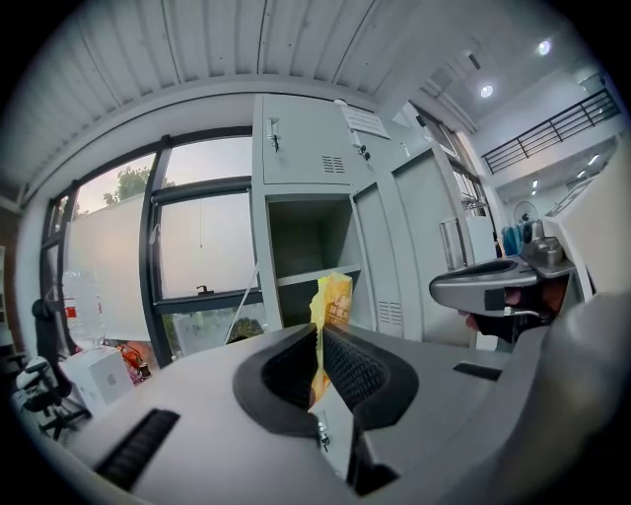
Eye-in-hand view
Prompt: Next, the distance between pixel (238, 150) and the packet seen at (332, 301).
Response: 61.1 inches

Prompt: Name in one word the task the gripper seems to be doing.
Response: Grasping

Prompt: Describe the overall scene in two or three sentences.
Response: A wide-angle view shows a bright indoor space with pale metal lockers in the middle and large dark-framed windows on the left. A gripper with black textured pads is in the foreground, with a yellow packet between its fingers. On the right, an upper level with a dark railing is visible under ceiling lights.

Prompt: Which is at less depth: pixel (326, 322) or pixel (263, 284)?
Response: pixel (326, 322)

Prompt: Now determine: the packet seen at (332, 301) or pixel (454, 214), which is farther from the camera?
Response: pixel (454, 214)

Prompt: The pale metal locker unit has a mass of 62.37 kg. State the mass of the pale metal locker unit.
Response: The pale metal locker unit has a mass of 62.37 kg.

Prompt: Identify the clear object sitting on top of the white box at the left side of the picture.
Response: A large water bottle

